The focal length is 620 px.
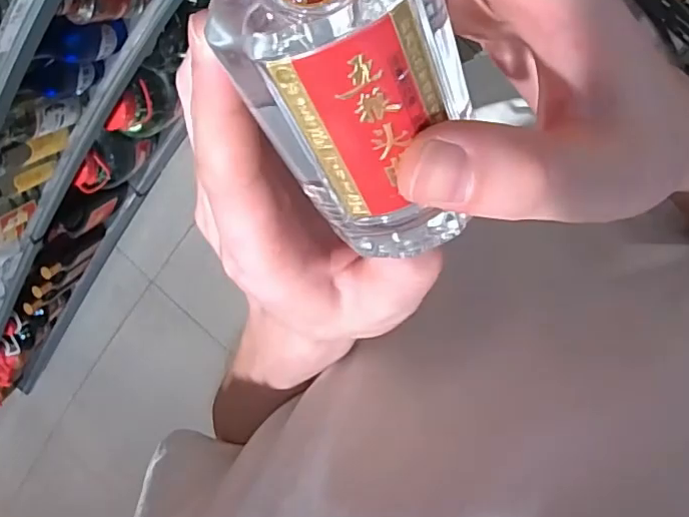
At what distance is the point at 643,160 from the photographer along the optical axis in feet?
0.515

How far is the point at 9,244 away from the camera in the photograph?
1.198m

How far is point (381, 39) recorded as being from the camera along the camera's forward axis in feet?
0.389

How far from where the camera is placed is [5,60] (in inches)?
27.12

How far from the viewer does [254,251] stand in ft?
0.631

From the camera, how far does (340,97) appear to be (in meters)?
0.125

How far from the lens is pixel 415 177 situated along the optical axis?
0.429 feet

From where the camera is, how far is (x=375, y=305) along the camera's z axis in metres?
0.215
